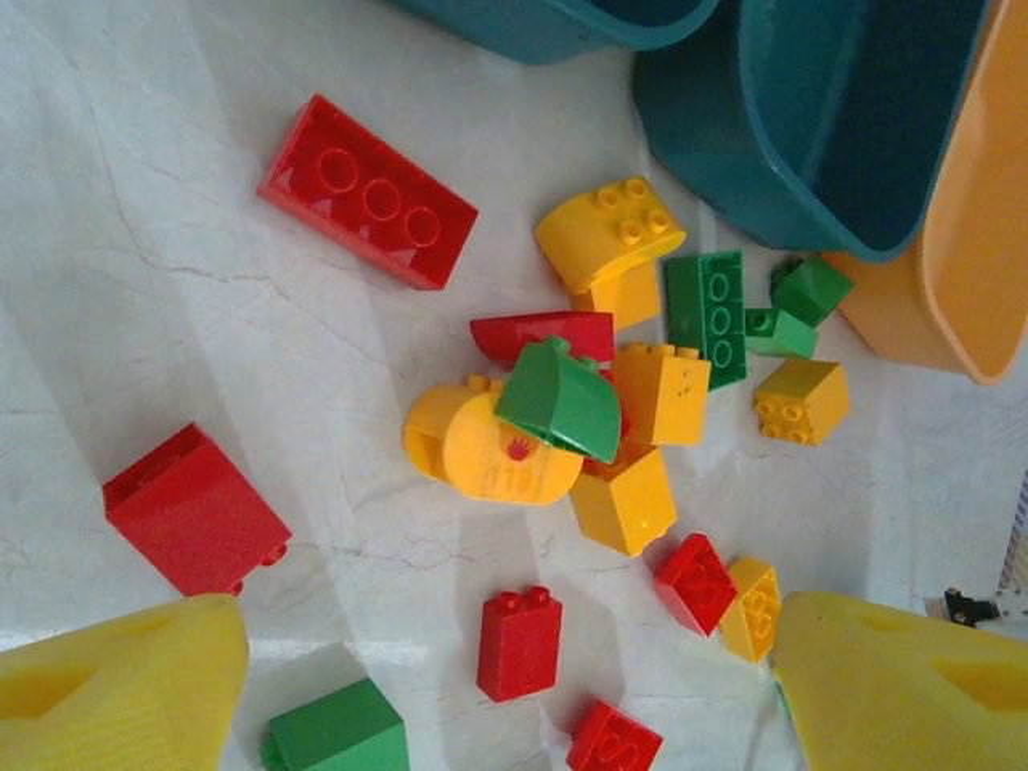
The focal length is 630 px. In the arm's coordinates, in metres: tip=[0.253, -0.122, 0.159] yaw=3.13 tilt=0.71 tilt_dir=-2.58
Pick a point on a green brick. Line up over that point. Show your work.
Green brick: at (347, 730)
Going straight down, the gripper lands at: (253, 462)
Gap right in the image ≈ 0.022 m
Gap up in the image ≈ -0.092 m
Image right, in the arm's axes = (cos(yaw), sin(yaw)) = (cos(3.13), sin(3.13)) = (-1.000, 0.012)
Image up, in the arm's axes = (-sin(yaw), cos(yaw)) = (-0.012, -1.000)
Move = gap right · image right + gap up · image up = 0.022 · (-1.000, 0.012) + (-0.092) · (-0.012, -1.000) = (-0.021, 0.092) m
Target = tip + move = (0.253, -0.122) + (-0.021, 0.092) = (0.232, -0.030) m
Length of the move = √((-0.021)² + 0.092²) = 0.094 m
Already lined up (within 0.02 m)? 0.094 ≥ 0.02, so no
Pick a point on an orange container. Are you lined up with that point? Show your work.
Orange container: at (929, 320)
Going straight down, the gripper lands at: (253, 462)
Gap right in the image ≈ 0.328 m
Gap up in the image ≈ 0.048 m
Image right, in the arm's axes = (cos(yaw), sin(yaw)) = (cos(3.13), sin(3.13)) = (-1.000, 0.012)
Image up, in the arm's axes = (-sin(yaw), cos(yaw)) = (-0.012, -1.000)
Move = gap right · image right + gap up · image up = 0.328 · (-1.000, 0.012) + 0.048 · (-0.012, -1.000) = (-0.329, -0.044) m
Target = tip + move = (0.253, -0.122) + (-0.329, -0.044) = (-0.076, -0.166) m
Length of the move = √((-0.329)² + (-0.044)²) = 0.332 m
Lined up (within 0.02 m)? 0.332 ≥ 0.02, so no
